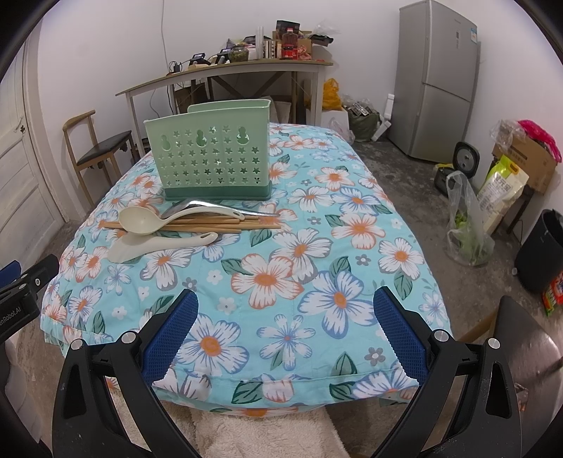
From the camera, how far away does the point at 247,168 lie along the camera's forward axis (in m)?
0.281

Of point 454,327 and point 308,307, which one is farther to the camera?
point 454,327

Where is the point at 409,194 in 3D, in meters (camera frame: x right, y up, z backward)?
(0.761, 0.232, -1.189)

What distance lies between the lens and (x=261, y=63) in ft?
2.388

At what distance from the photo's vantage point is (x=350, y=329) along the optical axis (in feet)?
0.538

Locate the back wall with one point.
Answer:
(217, 26)

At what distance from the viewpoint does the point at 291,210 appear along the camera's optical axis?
286mm

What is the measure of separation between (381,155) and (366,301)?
1704 millimetres

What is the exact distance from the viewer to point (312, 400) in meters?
0.124

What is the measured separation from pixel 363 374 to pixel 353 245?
0.143 metres

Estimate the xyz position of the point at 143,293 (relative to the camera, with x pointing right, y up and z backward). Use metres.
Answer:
(-0.151, -0.064, -0.183)

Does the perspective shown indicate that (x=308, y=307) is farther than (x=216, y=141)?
No

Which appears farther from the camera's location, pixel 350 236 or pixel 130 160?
pixel 130 160

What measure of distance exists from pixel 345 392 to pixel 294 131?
49.3 centimetres

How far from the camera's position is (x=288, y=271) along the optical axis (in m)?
0.213

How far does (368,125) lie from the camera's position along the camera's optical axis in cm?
169.4

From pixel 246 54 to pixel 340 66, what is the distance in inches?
44.78

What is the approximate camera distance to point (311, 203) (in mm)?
293
